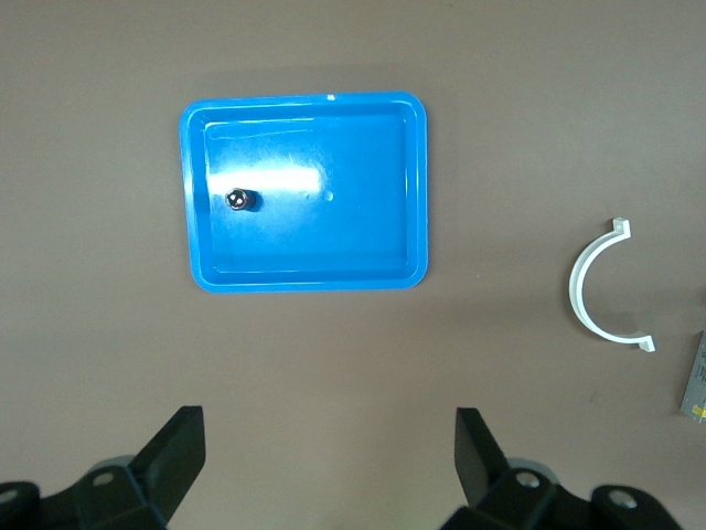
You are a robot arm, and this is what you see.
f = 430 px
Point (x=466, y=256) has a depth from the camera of 61.8 cm.
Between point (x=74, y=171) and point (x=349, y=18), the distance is 44.6 cm.
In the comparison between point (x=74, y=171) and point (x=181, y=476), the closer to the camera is point (x=181, y=476).
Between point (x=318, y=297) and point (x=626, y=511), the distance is 55.3 cm.
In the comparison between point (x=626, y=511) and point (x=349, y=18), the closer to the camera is point (x=626, y=511).
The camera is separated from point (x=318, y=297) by 63.2 cm.
